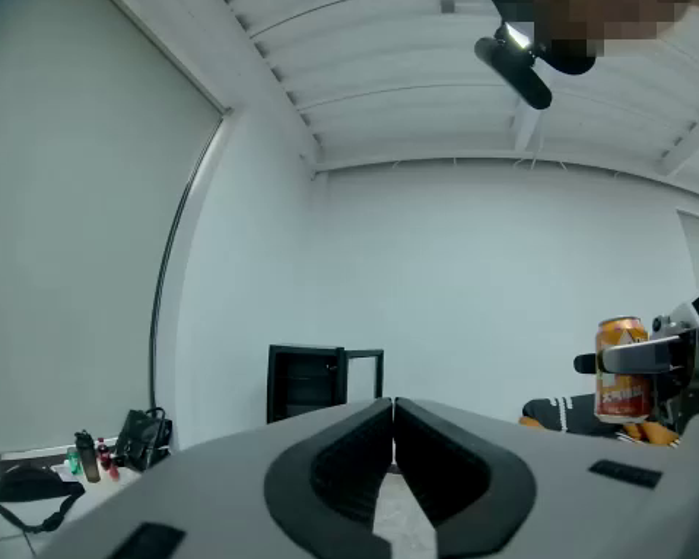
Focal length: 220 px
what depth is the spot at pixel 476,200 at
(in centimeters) 162.0 cm.
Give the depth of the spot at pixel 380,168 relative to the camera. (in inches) 80.0 in.
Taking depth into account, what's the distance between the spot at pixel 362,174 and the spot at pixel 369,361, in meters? 1.744 m.
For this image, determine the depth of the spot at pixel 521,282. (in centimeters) 135.6 cm.
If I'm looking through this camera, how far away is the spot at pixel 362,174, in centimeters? 208.8 cm.
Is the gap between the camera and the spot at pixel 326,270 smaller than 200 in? Yes.
